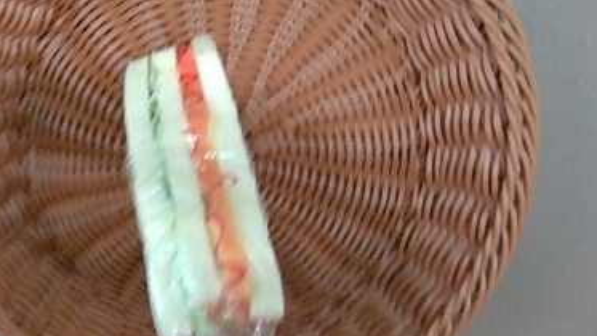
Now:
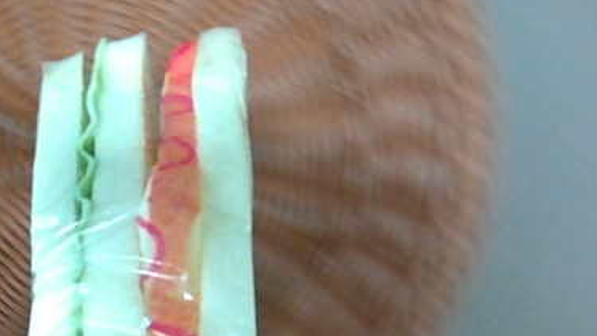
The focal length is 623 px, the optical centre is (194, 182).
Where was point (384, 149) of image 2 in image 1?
[449, 141]
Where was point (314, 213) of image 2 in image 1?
[392, 193]
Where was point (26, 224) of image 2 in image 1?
hidden
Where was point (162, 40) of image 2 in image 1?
[268, 63]
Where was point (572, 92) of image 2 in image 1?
[596, 88]
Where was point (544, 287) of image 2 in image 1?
[577, 243]
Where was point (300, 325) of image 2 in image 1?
[383, 281]
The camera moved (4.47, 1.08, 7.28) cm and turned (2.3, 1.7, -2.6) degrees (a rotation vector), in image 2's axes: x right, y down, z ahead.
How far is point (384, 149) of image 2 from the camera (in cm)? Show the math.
In image 1: (449, 141)
Lens distortion: small
Corrected for the turn = (449, 141) rotated by (-2.3, -1.7, 2.6) degrees = (428, 177)
Shift in x = 428 − 384 = 44 px
Pixels from centre = 428 − 194 = 234 px
Depth = (focal length × move right − pixels from centre × move ahead) ÷ shift = (623 × 4.47 − 234 × 7.28) ÷ 44 = (2784.81 − 1703.52) ÷ 44 = 1081.29 ÷ 44 = 24.6 cm
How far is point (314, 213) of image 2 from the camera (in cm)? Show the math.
In image 1: (392, 193)
Lens distortion: small
Corrected for the turn = (392, 193) rotated by (-2.3, -1.7, 2.6) degrees = (371, 226)
Shift in x = 371 − 314 = 57 px
Pixels from centre = 371 − 194 = 177 px
Depth = (focal length × move right − pixels from centre × move ahead) ÷ shift = (623 × 4.47 − 177 × 7.28) ÷ 57 = (2784.81 − 1288.56) ÷ 57 = 1496.25 ÷ 57 = 26.2 cm
